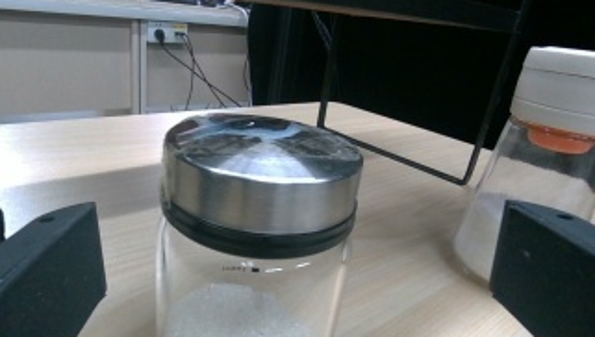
Q1. Please identify which of the spot at column 167, row 86 and the spot at column 412, row 106 is nearest the camera.
A1. the spot at column 412, row 106

Q2. Please identify which of the spot at column 221, row 304 and the spot at column 455, row 269 is nearest the camera.
A2. the spot at column 221, row 304

Q3. Please identify which of the spot at column 221, row 37 and the spot at column 141, row 299 is nearest the camera.
A3. the spot at column 141, row 299

